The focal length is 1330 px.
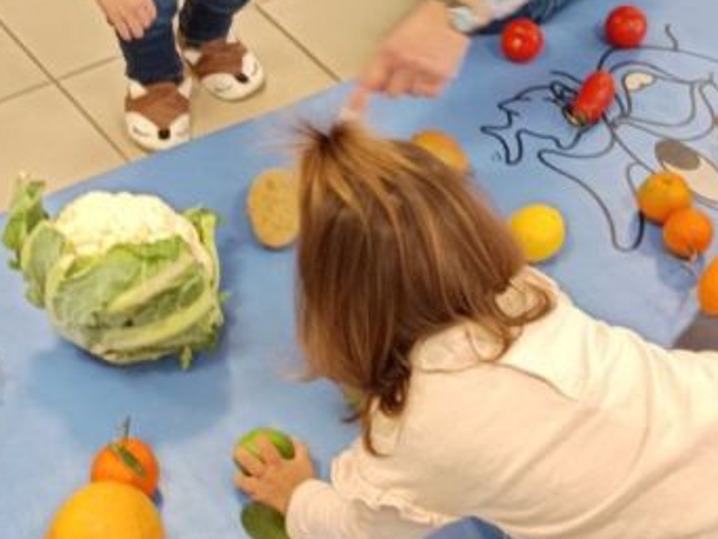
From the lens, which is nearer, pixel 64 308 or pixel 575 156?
pixel 64 308

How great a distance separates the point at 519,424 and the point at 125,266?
1.79 ft

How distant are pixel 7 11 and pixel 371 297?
4.62 ft

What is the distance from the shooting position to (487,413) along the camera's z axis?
108 centimetres

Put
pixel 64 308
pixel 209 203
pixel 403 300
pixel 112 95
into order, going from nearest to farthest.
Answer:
pixel 403 300 < pixel 64 308 < pixel 209 203 < pixel 112 95

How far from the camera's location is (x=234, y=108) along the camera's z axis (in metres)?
2.08

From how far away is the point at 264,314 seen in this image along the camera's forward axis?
1.63 metres

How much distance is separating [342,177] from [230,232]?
2.26 ft

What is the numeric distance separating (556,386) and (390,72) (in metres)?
0.64

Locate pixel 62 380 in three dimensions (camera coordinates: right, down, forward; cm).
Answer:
(-35, 13, 154)

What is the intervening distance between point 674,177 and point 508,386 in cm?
74

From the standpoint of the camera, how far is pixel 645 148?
6.09ft

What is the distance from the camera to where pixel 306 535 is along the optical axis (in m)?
1.35

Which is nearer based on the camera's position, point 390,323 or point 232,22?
point 390,323

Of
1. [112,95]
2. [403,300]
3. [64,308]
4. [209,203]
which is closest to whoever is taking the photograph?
[403,300]

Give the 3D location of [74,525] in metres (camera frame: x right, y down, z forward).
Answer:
(-0.28, 0.25, 1.27)

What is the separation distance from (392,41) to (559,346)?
1.99 feet

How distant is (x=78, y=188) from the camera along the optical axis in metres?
1.77

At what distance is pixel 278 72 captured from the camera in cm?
215

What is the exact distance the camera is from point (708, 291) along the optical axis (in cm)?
159

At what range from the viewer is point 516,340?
1083 millimetres

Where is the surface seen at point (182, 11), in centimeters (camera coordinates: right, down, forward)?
(-27, -40, 211)
